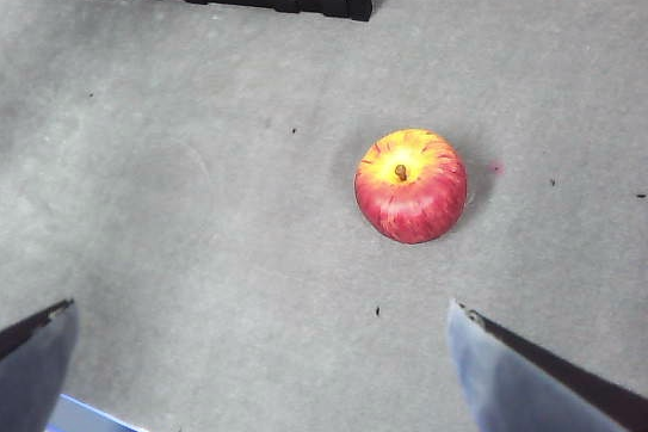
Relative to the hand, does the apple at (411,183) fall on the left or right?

The apple at (411,183)? right.

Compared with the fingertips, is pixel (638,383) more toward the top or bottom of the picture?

Pixel (638,383) is closer to the bottom edge than the fingertips.

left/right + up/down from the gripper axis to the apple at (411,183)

It's 3.3 inches right and 1.3 inches down.

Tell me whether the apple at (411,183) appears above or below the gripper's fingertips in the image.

In the image, the apple at (411,183) is above the gripper's fingertips.

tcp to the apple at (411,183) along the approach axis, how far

7.9 inches in the pointing direction.

